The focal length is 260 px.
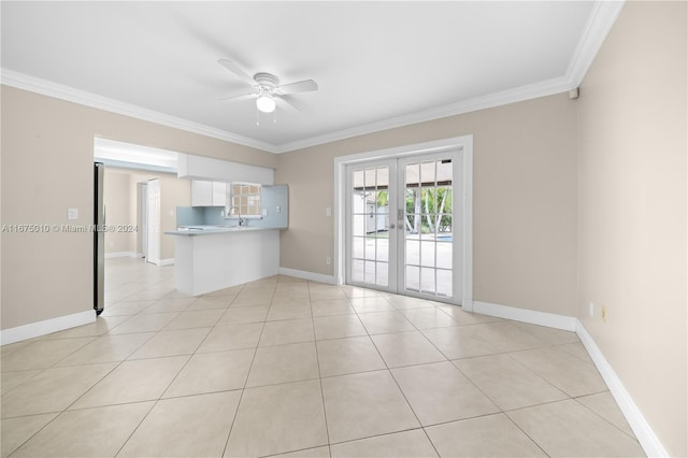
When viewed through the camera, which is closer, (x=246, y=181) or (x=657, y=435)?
(x=657, y=435)

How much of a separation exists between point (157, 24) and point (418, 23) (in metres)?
1.82

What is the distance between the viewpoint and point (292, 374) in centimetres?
187

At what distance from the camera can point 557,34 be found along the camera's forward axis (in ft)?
6.31

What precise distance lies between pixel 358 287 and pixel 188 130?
11.2ft

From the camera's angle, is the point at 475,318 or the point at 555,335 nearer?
the point at 555,335

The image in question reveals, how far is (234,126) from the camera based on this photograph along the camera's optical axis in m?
3.85

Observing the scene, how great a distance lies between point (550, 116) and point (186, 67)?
3486mm

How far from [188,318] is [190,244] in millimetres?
1215

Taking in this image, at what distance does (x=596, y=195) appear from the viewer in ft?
6.60

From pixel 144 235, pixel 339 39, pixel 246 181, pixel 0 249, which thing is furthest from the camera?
pixel 144 235

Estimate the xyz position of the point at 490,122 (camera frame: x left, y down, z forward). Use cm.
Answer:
(-165, -120, 292)

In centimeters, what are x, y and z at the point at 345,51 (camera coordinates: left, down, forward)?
(-1, -144, 210)

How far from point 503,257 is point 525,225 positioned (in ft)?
1.34

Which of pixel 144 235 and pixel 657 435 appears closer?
pixel 657 435

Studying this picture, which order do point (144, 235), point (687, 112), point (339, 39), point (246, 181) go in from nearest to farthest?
1. point (687, 112)
2. point (339, 39)
3. point (246, 181)
4. point (144, 235)

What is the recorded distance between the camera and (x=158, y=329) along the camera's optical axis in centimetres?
263

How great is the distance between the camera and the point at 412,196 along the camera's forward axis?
3.67m

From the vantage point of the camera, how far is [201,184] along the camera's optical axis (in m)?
6.03

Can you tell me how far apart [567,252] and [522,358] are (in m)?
1.20

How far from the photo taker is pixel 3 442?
1.28m

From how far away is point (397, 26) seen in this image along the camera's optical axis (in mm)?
1830

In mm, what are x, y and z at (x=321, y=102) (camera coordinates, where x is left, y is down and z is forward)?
(258, -1481, 3047)
